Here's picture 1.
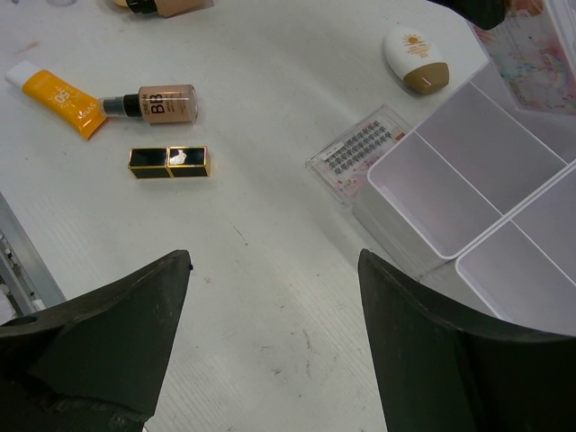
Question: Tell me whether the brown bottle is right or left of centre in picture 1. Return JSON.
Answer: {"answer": "left"}

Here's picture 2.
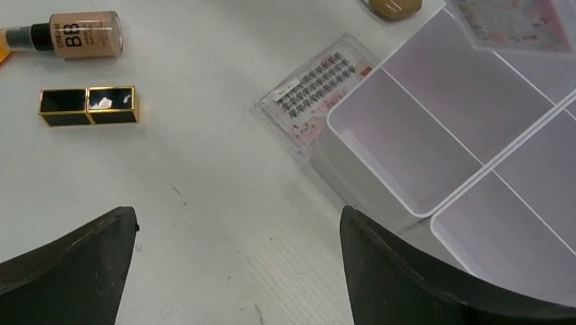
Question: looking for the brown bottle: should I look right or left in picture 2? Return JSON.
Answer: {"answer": "left"}

